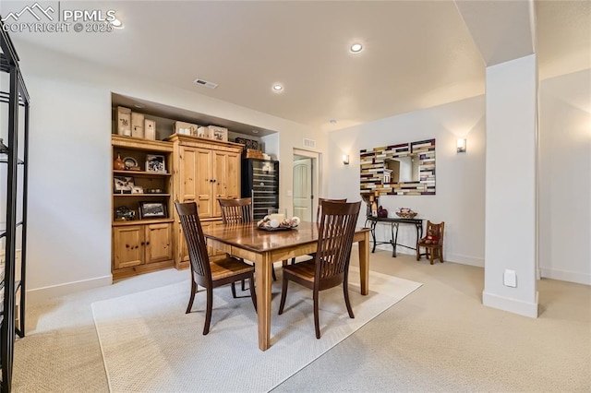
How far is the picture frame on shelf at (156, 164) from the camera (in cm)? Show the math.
Edge pixels: (145, 163), (165, 163)
True span ~ 31.0 cm
Apparent span = 165 - 145 = 20 px
Focal length ~ 250 px
Distance from the camera = focal length * true span / apparent span = 250 * 31.0 / 20 = 387.5 cm
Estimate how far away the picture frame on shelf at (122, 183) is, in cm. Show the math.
Edge pixels: (113, 184), (134, 184)
True span ~ 29.7 cm
Apparent span = 134 - 113 = 21 px
Distance from the camera = focal length * true span / apparent span = 250 * 29.7 / 21 = 353.6 cm
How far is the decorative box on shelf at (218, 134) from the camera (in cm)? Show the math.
Edge pixels: (207, 131), (228, 135)
True span ~ 34.8 cm
Apparent span = sqrt((228 - 207)**2 + (135 - 131)**2) = 21 px
Distance from the camera = focal length * true span / apparent span = 250 * 34.8 / 21 = 414.3 cm
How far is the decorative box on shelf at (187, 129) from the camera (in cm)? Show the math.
Edge pixels: (174, 126), (197, 130)
True span ~ 36.9 cm
Apparent span = sqrt((197 - 174)**2 + (130 - 126)**2) = 23 px
Distance from the camera = focal length * true span / apparent span = 250 * 36.9 / 23 = 401.1 cm
